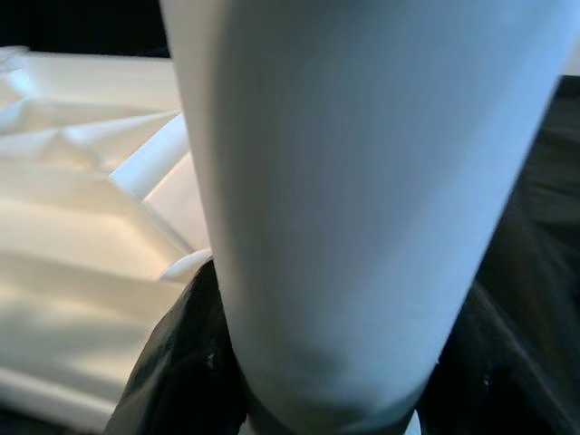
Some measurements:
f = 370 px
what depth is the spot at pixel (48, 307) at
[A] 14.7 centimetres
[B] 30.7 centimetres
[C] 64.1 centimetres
[A]
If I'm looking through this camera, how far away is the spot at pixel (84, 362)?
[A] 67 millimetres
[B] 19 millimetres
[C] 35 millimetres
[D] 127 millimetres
[D]
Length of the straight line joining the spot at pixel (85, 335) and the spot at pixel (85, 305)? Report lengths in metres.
0.015 metres
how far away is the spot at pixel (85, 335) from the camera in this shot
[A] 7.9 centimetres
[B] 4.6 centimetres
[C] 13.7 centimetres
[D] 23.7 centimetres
[C]
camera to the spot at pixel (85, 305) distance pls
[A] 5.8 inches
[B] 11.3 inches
[A]
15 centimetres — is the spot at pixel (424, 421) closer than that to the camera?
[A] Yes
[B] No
[A]
